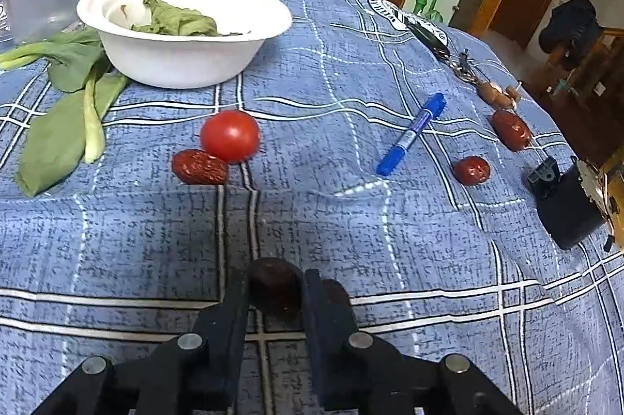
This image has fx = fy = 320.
Taking depth into account, the small dark round fruit located at <472, 169> and the blue plaid cloth located at <153, 249> are 8 inches apart.
In this image, the depth of the tomato located at <231, 132> is roughly 6 inches.
